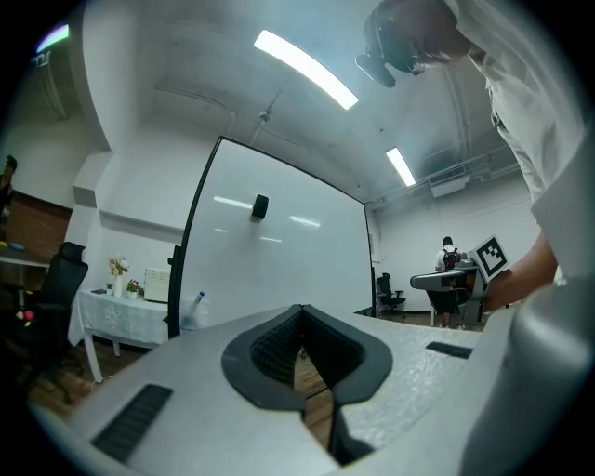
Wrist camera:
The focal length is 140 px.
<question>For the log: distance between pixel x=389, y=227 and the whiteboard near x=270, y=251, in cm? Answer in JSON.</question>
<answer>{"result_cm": 444.9}</answer>
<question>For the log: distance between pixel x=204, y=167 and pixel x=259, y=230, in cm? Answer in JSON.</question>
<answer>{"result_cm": 174.4}</answer>
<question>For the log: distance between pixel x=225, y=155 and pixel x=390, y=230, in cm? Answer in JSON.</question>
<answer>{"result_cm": 460.7}</answer>
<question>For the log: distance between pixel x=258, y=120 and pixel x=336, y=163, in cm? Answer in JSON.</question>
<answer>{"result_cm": 172.2}</answer>
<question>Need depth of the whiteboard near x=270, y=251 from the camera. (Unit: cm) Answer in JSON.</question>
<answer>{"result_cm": 63.0}</answer>
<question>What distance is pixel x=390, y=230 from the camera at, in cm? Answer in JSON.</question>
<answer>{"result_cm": 392.9}</answer>
